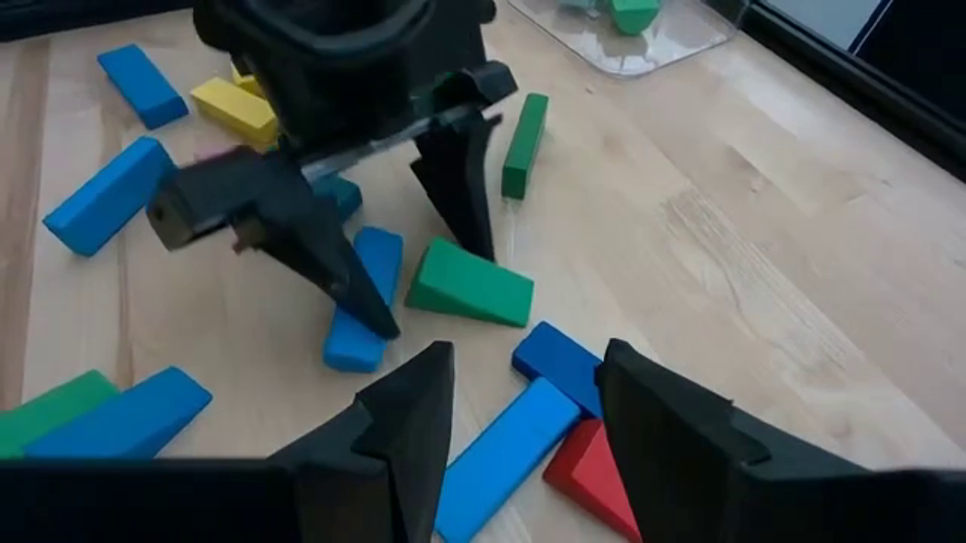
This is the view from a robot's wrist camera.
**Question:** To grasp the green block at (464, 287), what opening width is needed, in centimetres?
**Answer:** I'd estimate 3 centimetres.

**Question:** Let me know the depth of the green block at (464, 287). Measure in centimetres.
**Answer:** It's roughly 24 centimetres from the lens.

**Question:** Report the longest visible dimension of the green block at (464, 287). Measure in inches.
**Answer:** About 2 inches.

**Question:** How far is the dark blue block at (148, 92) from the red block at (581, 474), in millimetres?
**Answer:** Roughly 372 millimetres.

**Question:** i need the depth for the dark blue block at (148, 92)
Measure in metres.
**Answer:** The dark blue block at (148, 92) sits about 0.34 metres away.

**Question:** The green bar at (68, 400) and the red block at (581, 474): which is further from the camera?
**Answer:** The green bar is the more distant one.

